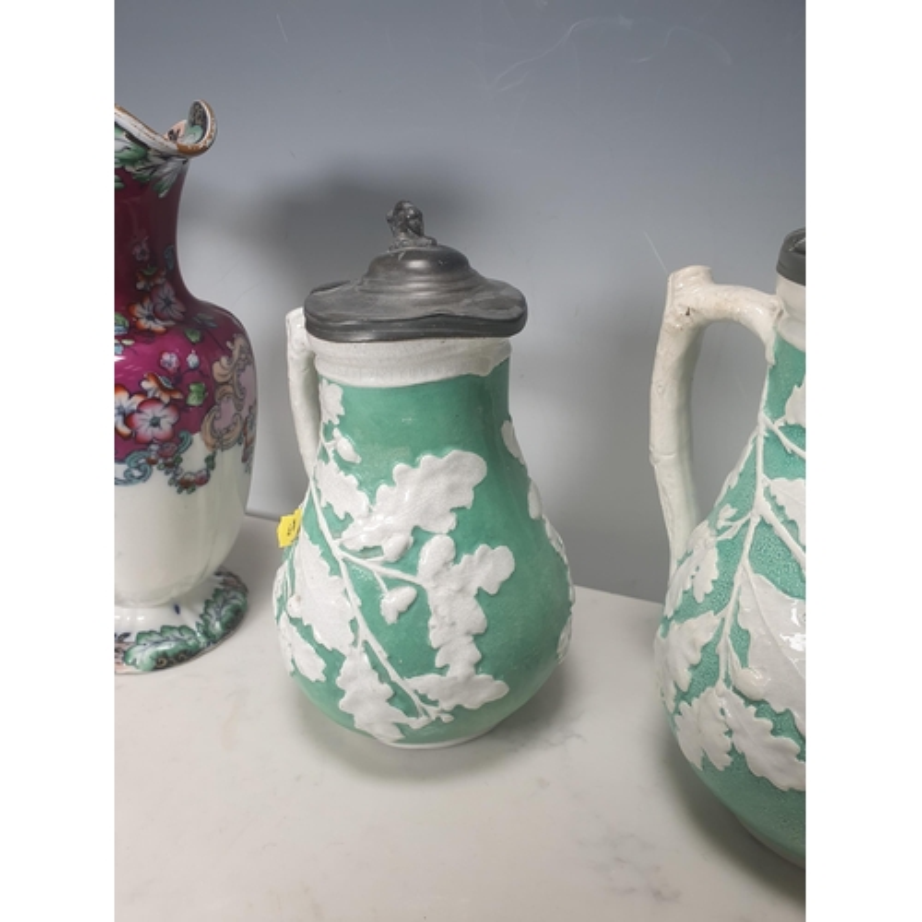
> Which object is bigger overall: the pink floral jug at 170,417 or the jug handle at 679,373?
the pink floral jug
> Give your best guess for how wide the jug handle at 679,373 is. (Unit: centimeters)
about 4.3 cm
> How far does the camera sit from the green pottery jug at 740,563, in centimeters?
about 44.3 cm
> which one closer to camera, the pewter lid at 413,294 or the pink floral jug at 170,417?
the pewter lid
